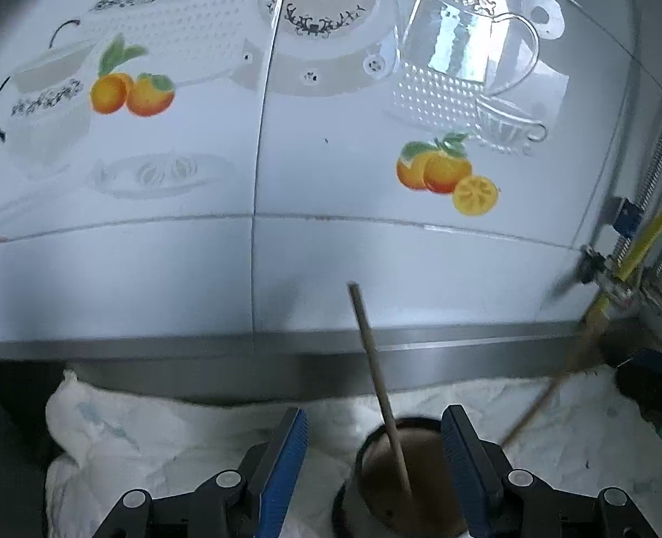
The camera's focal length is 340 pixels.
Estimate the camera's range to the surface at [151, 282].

The surface at [151, 282] sits 24.7 cm from the camera.

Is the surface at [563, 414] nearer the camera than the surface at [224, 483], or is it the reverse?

Of the surface at [563, 414] and the surface at [224, 483], the camera is closer to the surface at [224, 483].

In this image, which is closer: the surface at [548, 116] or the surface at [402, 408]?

Checking the surface at [548, 116] against the surface at [402, 408], the one with less depth is the surface at [548, 116].

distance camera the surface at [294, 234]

The range from the camera to the surface at [294, 234] is 25.4 cm.

